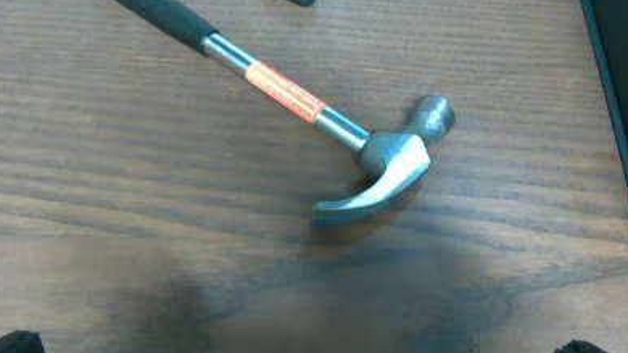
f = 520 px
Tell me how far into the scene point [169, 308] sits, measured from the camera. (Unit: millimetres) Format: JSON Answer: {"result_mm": 174}
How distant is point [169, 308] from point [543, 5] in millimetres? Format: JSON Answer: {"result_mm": 204}
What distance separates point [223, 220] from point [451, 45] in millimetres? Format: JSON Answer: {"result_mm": 122}
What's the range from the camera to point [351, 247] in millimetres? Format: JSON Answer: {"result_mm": 184}
